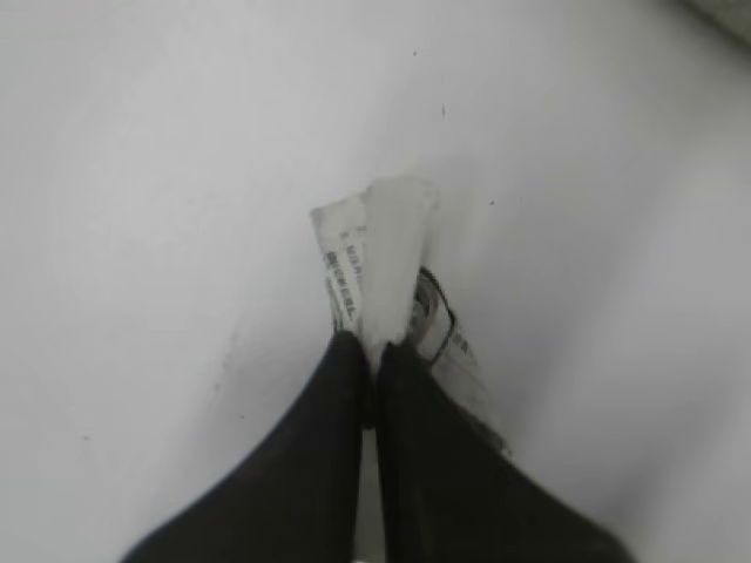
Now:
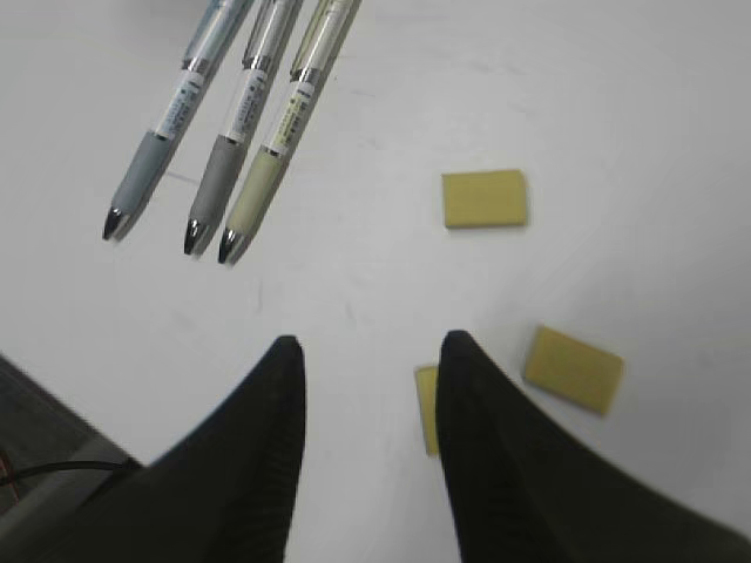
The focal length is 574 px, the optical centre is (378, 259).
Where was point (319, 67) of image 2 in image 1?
out of view
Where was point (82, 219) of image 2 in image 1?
out of view
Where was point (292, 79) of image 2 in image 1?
out of view
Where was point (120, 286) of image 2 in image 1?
out of view
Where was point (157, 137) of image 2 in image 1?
out of view
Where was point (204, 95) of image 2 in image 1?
out of view
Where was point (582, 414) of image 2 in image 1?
out of view
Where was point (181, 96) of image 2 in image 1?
out of view
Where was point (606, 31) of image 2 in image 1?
out of view
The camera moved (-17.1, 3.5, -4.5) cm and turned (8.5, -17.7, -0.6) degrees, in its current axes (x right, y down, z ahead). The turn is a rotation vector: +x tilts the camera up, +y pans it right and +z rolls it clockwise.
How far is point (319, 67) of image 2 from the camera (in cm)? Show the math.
In image 1: out of view, so can't triangulate
Estimated depth ≈ 25.0 cm
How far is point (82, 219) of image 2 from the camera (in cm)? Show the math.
In image 1: out of view, so can't triangulate
Estimated depth ≈ 27.2 cm
